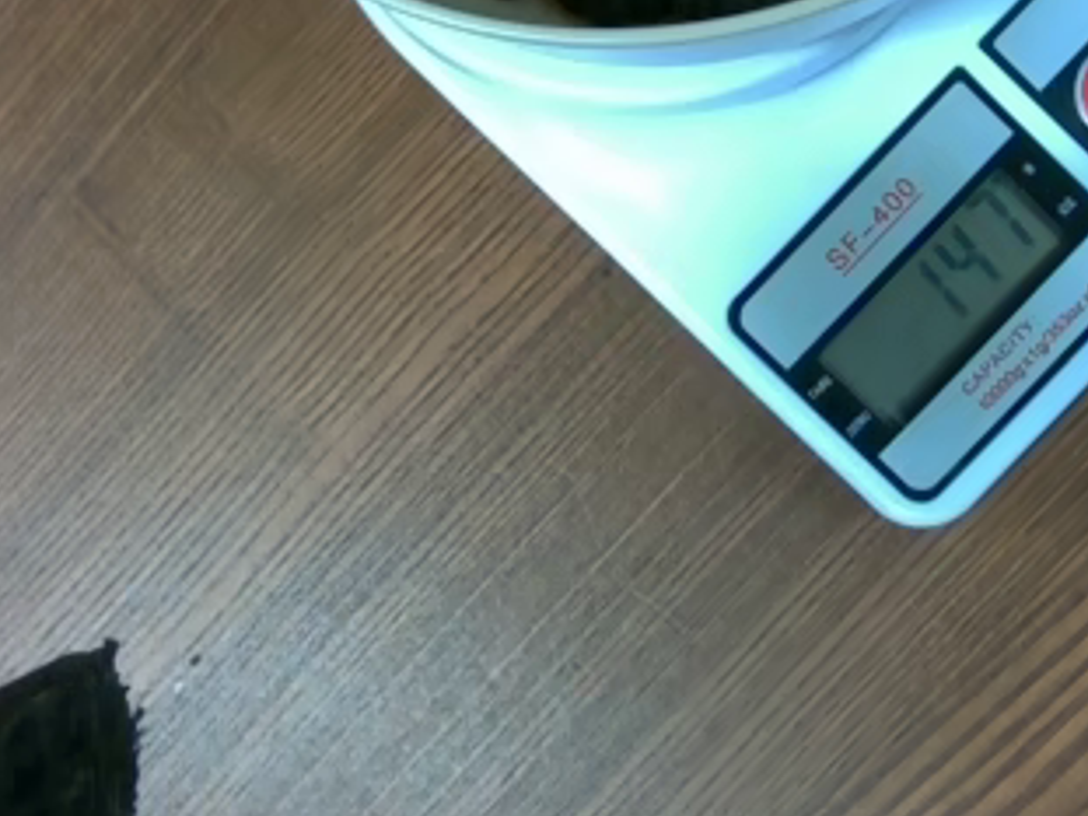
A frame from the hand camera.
Is the display narrower than a width of 0.4 in? (yes/no) -> no
Imagine sliding the white kitchen scale near 914,225 to where the display near 960,281 is: how far left/right, up/down and forward/back does it go, by the camera's axes? Give it in inches. -> right: 0.4 in, down: 0.4 in and forward: 0.0 in
